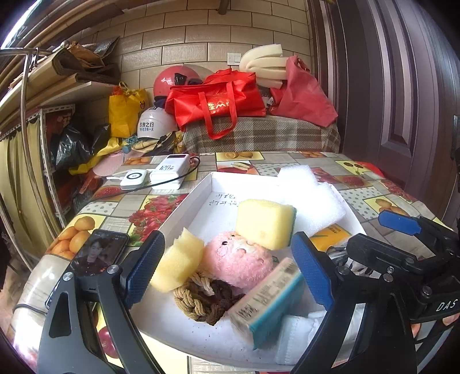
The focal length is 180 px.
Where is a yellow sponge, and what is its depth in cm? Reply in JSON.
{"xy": [265, 223], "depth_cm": 16.1}
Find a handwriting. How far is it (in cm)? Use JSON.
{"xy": [224, 200], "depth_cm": 32.4}
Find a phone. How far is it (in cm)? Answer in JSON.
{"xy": [98, 253], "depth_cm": 17.7}
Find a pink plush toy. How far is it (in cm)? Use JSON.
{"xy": [237, 260], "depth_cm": 14.7}
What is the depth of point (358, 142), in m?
0.729
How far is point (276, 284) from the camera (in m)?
0.115
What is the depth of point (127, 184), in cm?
36.0
